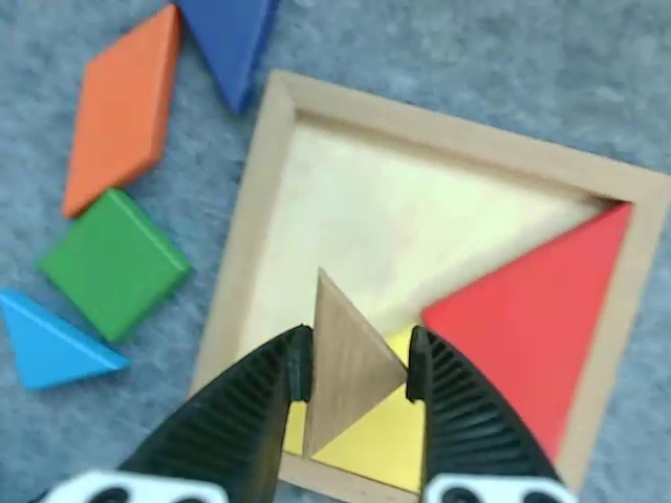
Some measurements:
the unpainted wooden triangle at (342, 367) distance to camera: 11.4cm
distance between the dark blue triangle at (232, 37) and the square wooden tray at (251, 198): 4.8cm
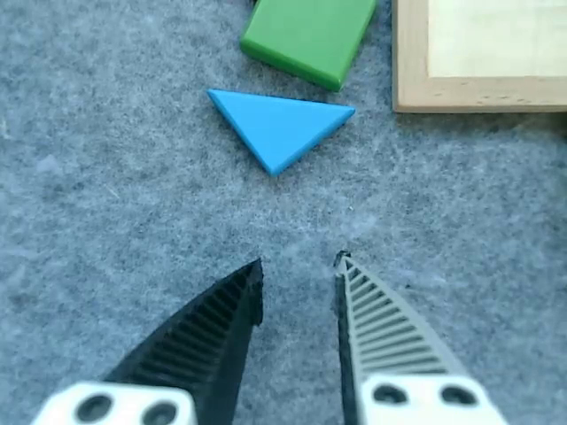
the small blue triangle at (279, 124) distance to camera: 12.2cm
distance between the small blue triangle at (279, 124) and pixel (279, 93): 1.5cm
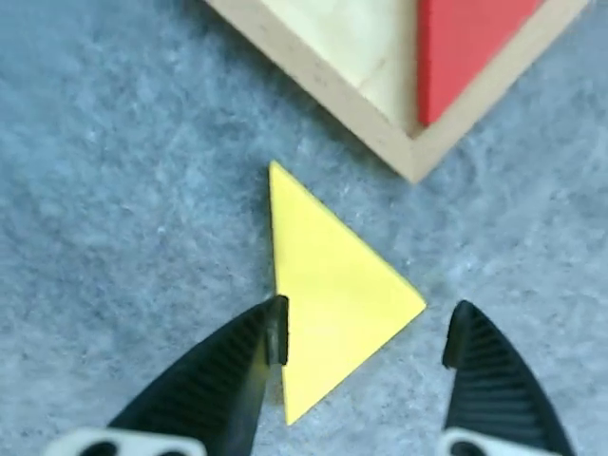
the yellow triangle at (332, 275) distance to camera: 13.5cm
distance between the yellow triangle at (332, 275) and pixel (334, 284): 0.3cm
